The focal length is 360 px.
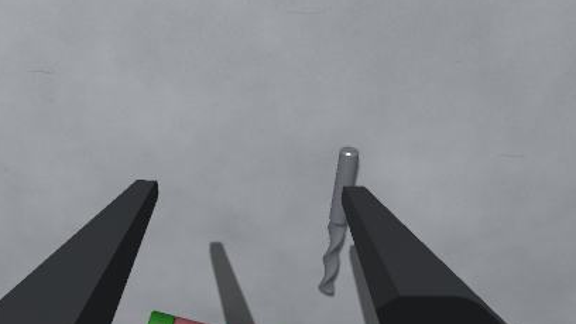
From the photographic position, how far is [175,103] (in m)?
0.142

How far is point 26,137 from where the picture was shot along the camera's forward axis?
0.144 meters

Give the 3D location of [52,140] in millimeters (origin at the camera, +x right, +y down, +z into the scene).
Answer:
(-104, -9, 146)

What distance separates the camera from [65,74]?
13.2 cm

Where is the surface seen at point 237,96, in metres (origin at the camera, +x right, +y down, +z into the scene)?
(-0.021, -0.026, 0.142)

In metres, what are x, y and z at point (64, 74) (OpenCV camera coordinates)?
(-0.090, -0.035, 0.132)

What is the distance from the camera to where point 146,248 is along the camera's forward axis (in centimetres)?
17.7

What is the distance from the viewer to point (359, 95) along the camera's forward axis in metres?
0.146

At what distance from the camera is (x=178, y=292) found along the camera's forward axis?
193 mm

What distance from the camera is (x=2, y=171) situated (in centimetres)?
15.1

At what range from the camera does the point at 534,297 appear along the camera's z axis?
0.671ft

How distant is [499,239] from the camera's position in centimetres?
18.5
